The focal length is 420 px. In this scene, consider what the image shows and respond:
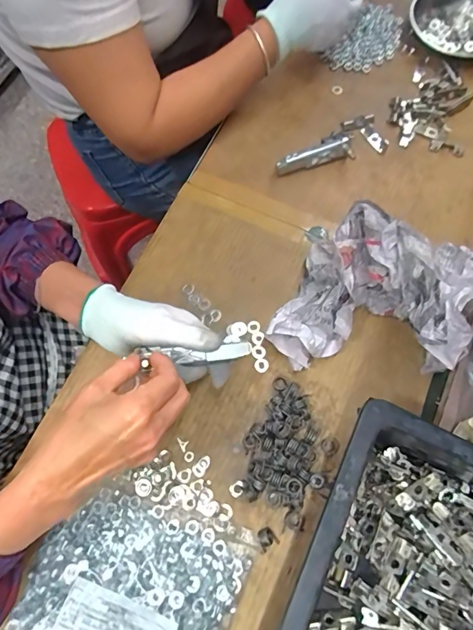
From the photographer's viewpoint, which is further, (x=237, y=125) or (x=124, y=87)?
(x=237, y=125)

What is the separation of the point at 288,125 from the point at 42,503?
0.513 meters

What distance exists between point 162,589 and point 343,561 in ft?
0.534

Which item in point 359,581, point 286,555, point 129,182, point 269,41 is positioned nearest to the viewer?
point 359,581

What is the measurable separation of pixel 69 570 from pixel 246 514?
168mm

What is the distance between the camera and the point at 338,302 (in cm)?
44.6

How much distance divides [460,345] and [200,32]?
1.594 feet

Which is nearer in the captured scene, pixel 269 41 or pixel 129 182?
pixel 269 41

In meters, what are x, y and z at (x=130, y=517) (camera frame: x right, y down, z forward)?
(-0.101, 0.192, 0.418)

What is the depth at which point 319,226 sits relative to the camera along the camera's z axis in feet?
1.670

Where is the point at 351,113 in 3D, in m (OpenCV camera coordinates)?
(0.158, -0.276, 0.553)

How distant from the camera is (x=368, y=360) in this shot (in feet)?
1.520

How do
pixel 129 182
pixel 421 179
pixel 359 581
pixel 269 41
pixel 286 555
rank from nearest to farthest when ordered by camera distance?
pixel 359 581 < pixel 286 555 < pixel 269 41 < pixel 421 179 < pixel 129 182

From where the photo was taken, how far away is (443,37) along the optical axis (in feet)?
1.914

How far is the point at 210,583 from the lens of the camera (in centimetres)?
39.7

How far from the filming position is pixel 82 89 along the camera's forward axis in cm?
45.9

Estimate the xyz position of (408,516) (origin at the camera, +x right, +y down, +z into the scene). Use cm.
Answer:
(15.6, 18.1, 38.9)

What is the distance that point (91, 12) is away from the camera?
0.387 m

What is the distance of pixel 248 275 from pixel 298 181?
14.6cm

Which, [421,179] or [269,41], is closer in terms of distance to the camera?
[269,41]

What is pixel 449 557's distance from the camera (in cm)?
36.9

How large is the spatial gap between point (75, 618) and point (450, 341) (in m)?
0.401

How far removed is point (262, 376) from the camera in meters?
0.464
